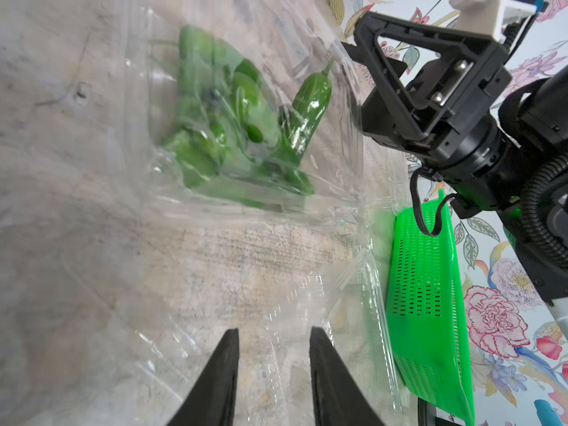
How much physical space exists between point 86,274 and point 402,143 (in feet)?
0.699

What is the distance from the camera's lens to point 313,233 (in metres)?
0.254

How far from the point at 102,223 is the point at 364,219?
355 millimetres

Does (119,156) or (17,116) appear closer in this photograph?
(17,116)

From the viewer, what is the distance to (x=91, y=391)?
0.097m

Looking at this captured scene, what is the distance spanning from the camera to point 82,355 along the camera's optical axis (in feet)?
0.315

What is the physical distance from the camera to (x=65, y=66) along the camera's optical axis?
0.099 metres

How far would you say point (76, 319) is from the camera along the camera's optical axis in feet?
0.313

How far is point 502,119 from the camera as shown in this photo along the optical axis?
0.204m

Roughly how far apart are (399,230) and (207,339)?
47.7 cm

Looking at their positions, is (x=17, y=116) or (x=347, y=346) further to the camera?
(x=347, y=346)

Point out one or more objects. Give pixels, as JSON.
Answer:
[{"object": "peppers", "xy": [233, 121]}]

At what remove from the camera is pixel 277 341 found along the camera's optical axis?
0.628 feet

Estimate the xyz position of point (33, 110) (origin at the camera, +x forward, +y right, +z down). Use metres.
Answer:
(0.090, -0.099, -0.038)

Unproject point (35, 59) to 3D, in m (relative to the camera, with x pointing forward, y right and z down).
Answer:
(0.092, -0.100, -0.058)

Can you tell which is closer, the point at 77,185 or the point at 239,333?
the point at 77,185

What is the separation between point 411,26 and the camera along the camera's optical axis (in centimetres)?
14.2

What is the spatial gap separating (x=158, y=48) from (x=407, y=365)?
1.590 ft
